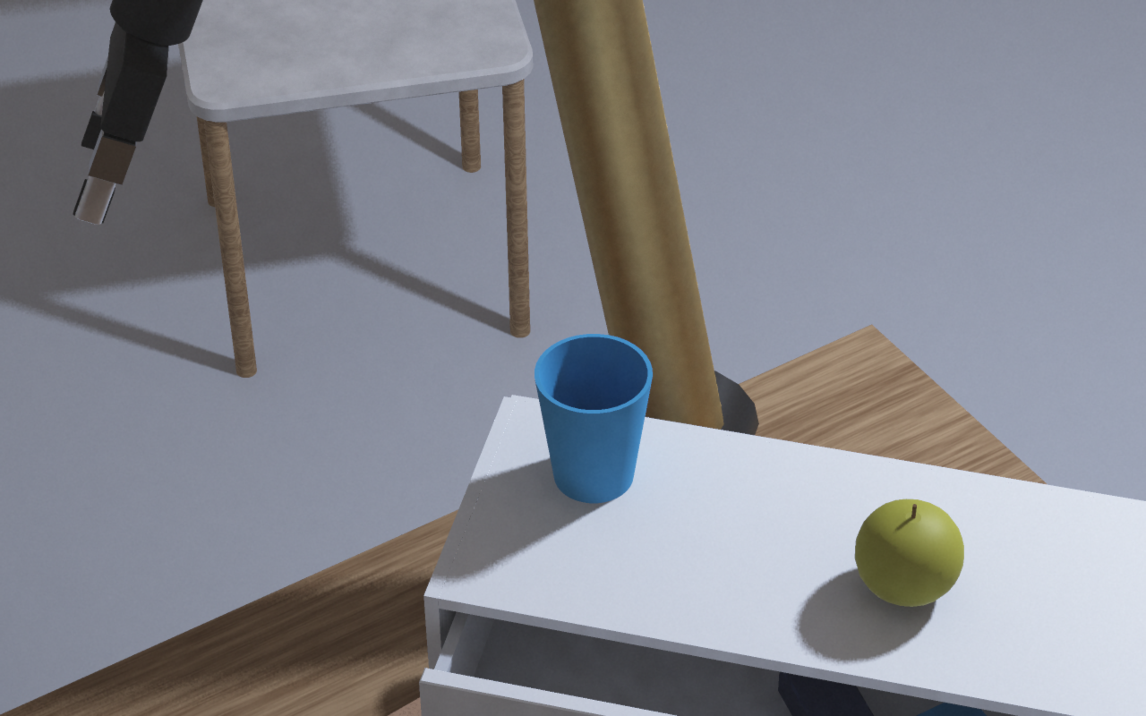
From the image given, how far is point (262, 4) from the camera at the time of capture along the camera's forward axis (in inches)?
131.30

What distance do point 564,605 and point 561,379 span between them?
0.494 feet

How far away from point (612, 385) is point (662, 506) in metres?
0.084

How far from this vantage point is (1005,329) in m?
3.542

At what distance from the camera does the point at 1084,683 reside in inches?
60.06

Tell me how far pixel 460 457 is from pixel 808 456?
1719 mm

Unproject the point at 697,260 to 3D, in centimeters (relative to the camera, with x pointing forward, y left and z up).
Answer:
(365.8, -17.8, 13.9)

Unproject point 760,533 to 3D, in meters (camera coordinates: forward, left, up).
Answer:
(1.619, -0.119, -0.111)

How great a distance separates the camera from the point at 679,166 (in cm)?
382.2

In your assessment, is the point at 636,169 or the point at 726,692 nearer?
the point at 726,692

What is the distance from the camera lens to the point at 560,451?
1.614 meters

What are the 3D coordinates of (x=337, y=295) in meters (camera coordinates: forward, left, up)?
(3.607, 0.332, 0.088)

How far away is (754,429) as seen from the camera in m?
2.155

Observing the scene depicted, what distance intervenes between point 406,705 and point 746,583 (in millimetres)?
536

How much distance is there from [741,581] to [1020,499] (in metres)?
0.195

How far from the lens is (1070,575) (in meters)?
1.590

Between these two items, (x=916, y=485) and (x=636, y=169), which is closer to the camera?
(x=916, y=485)

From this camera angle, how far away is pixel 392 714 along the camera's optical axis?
203.9 centimetres

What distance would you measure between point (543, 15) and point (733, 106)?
2105 millimetres

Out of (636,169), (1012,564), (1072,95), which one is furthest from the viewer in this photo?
(1072,95)

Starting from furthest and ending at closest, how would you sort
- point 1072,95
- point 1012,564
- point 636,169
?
point 1072,95 → point 636,169 → point 1012,564

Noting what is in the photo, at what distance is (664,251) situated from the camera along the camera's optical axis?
6.453 feet
